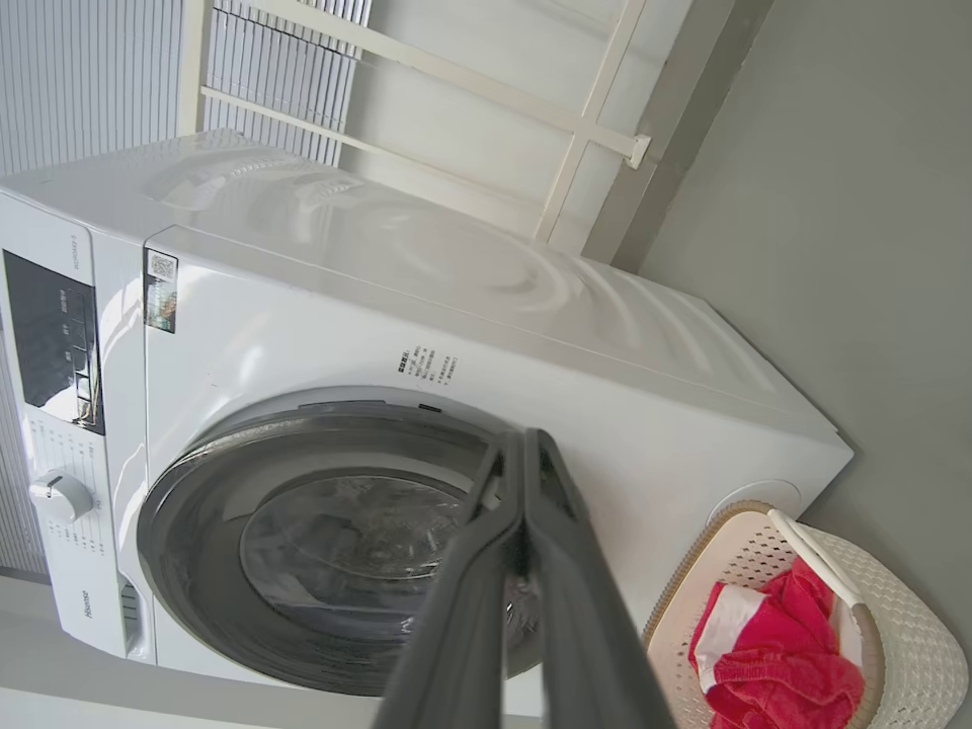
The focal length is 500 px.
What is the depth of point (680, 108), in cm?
114.1
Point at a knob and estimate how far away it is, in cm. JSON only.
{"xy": [61, 494], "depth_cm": 52.3}
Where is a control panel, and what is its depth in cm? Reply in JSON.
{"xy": [51, 333], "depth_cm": 45.5}
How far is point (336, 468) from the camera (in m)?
0.493
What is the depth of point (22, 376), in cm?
48.4
